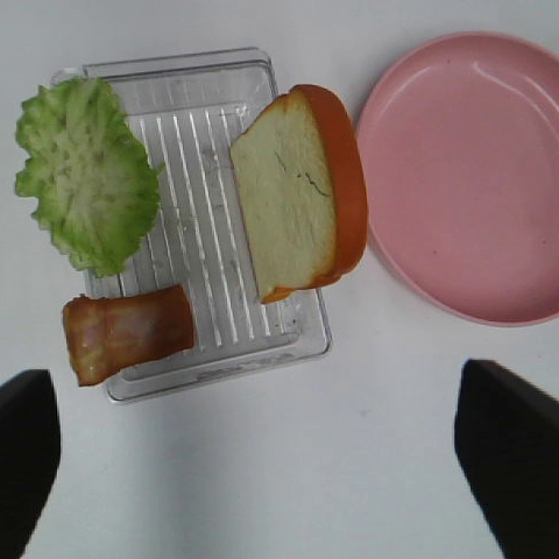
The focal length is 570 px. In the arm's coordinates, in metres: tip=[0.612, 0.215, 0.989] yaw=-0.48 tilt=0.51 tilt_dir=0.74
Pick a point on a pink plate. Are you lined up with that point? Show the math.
Pink plate: at (493, 151)
Going straight down, the gripper lands at: (170, 344)
Offset right in the image ≈ 0.236 m
Offset up in the image ≈ 0.145 m
Image right, in the arm's axes = (cos(yaw), sin(yaw)) = (cos(-0.48), sin(-0.48)) = (0.887, -0.462)
Image up, in the arm's axes = (-sin(yaw), cos(yaw)) = (0.462, 0.887)
Move = offset right * image right + offset up * image up = 0.236 * (0.887, -0.462) + 0.145 * (0.462, 0.887) = (0.276, 0.020) m
Target = tip + move = (0.612, 0.215) + (0.276, 0.020) = (0.888, 0.235) m
Length of the move = sqrt(0.276^2 + 0.020^2) = 0.277 m
Lined up (within 0.02 m)? 0.277 >= 0.02, so no
